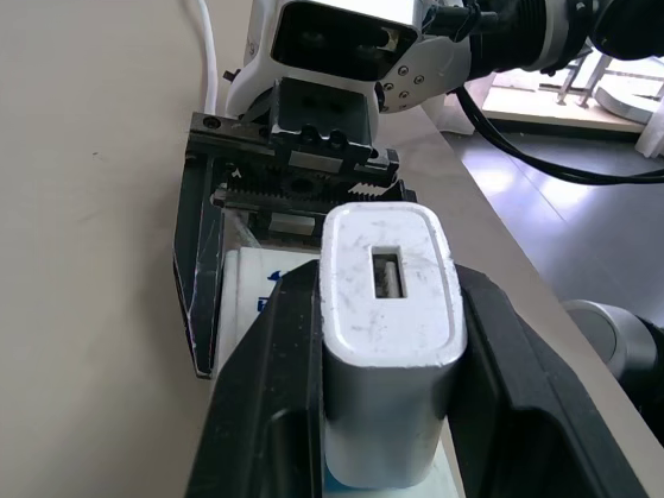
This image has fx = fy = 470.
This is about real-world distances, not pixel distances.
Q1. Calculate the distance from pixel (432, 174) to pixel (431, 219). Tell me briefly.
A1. 213 mm or so.

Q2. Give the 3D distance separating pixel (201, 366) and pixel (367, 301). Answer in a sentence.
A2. The distance is about 74 mm.

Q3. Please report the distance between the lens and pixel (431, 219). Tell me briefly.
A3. Somewhere near 90 mm.

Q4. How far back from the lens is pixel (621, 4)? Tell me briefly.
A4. Somewhere near 223 mm.

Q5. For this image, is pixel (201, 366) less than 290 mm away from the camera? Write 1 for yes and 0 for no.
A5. 1

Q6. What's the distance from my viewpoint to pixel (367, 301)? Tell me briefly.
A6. 77 mm from the camera.

